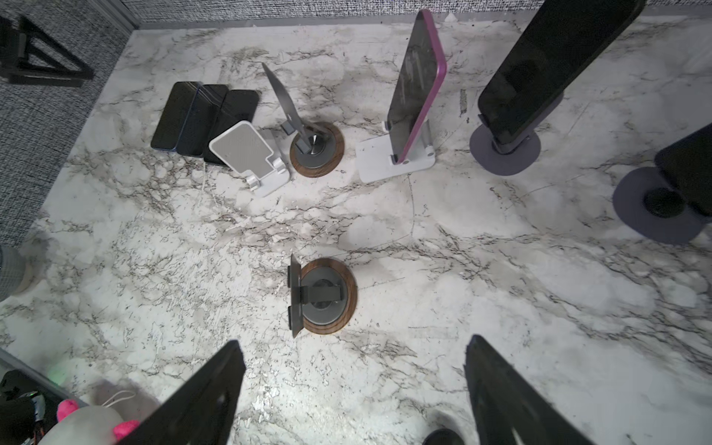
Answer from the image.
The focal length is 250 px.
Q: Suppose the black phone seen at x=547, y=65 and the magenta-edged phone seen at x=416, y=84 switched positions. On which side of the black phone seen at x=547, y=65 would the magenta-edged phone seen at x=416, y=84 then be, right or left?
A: right
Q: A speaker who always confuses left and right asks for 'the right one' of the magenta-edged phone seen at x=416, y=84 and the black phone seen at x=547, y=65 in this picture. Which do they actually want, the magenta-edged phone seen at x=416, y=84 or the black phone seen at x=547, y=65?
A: the magenta-edged phone
